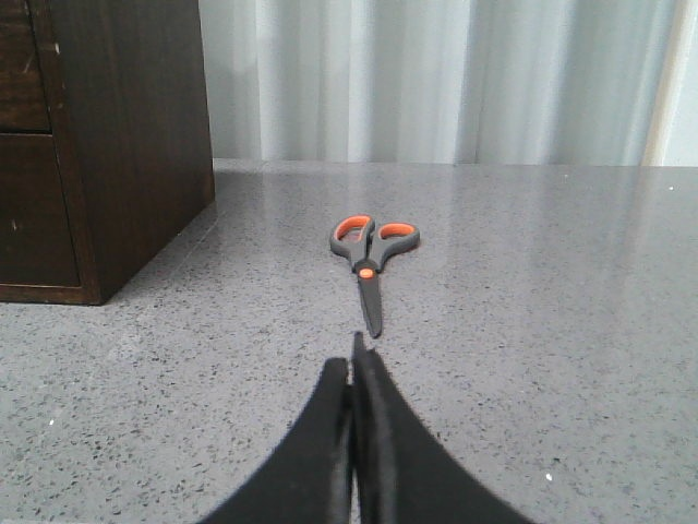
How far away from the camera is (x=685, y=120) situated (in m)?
0.734

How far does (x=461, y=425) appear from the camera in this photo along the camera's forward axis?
254 millimetres

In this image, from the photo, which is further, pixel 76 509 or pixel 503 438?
pixel 503 438

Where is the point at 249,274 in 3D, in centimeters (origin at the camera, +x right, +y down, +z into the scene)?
(-7.3, 1.9, 40.8)

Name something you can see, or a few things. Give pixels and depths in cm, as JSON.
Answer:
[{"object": "scissors", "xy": [372, 257], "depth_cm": 42.7}]

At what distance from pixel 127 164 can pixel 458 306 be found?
0.251m

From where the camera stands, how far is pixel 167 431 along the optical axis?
0.811 ft

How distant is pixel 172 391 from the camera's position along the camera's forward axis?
0.275 meters

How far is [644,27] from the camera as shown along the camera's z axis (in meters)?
0.697

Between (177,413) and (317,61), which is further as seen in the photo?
(317,61)

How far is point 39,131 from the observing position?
1.016 feet

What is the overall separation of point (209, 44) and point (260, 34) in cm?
7.0

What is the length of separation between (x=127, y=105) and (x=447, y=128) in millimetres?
495

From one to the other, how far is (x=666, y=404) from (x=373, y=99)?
0.570 metres

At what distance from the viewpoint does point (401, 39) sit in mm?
712

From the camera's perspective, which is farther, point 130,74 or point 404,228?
point 404,228

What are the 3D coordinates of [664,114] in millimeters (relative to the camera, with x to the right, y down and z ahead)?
(436, -184, 741)

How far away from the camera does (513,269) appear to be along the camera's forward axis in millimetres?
427
